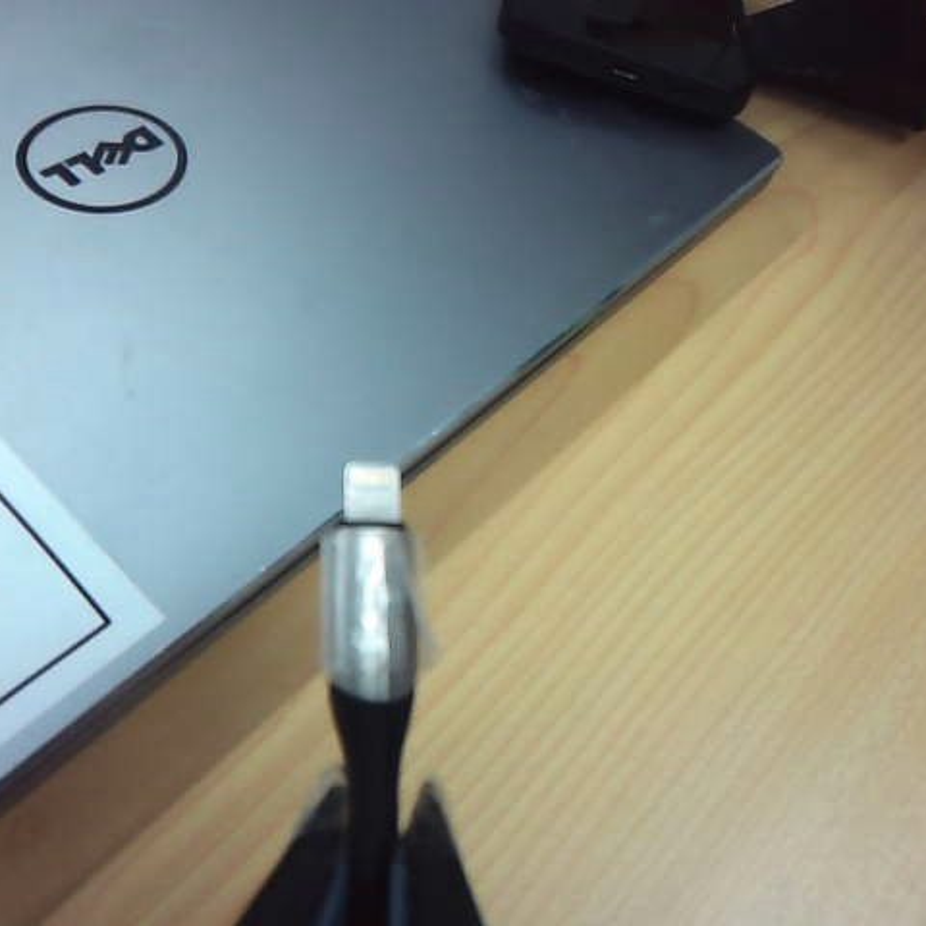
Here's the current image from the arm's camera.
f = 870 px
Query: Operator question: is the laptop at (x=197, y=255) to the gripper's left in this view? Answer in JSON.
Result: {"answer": true}
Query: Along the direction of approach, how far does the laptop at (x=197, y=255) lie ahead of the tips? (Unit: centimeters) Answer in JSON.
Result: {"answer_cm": 14.3}
